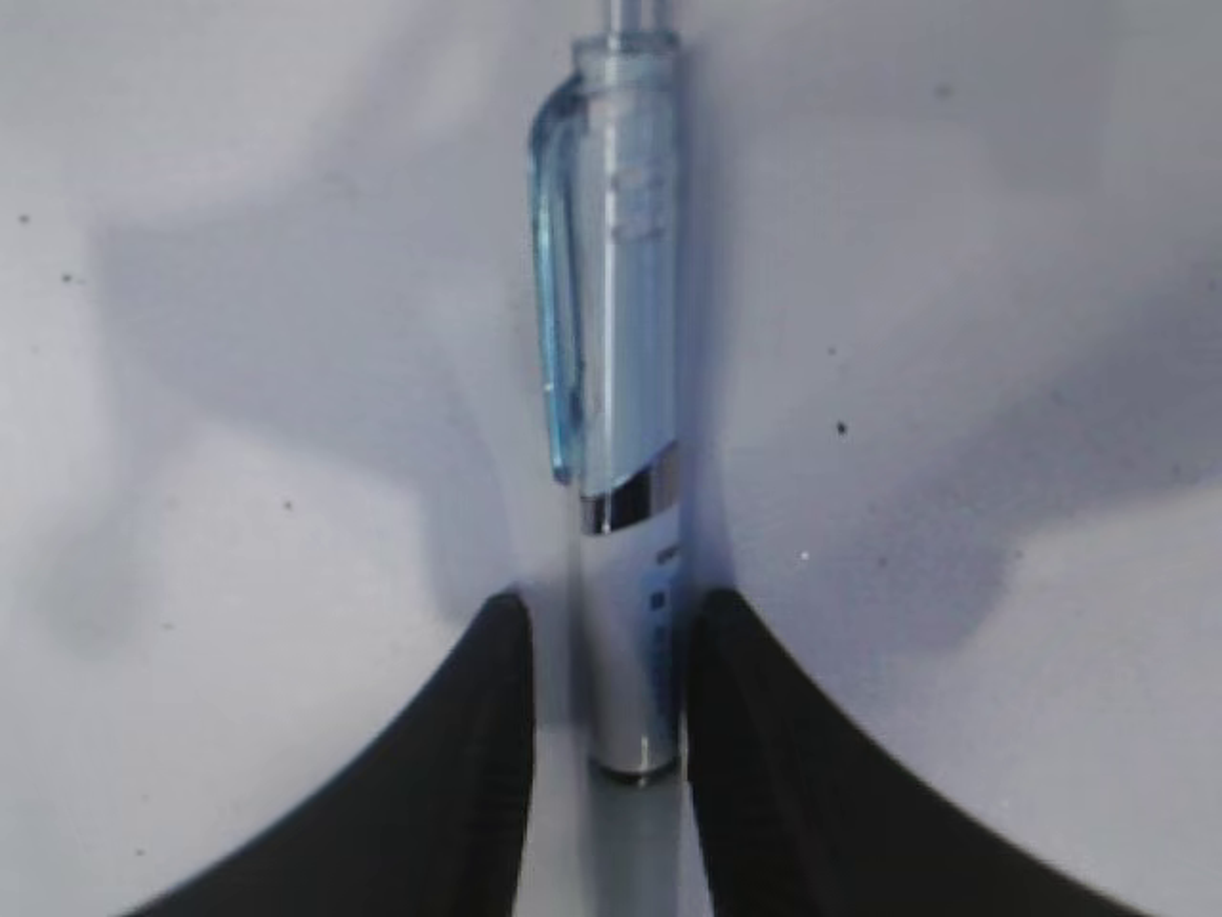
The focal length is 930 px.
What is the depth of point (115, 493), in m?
0.119
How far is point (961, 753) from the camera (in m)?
0.123
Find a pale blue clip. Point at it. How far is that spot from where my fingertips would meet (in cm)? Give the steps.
Where the fingertips would meet: pixel (606, 619), depth ≈ 12.1 cm
Pale blue clip: pixel (556, 287), depth ≈ 10.0 cm
Ahead = object depth − fingertip depth = 10.0 − 12.1 = -2.1 cm
Right of the fingertips ≈ -0.5 cm
Down from the fingertips ≈ -4.0 cm
Total distance = √(ahead² + right² + down²) = √((-2.1)² + (-0.5)² + (-4.0)²) = 4.5 cm
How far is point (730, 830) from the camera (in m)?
0.094
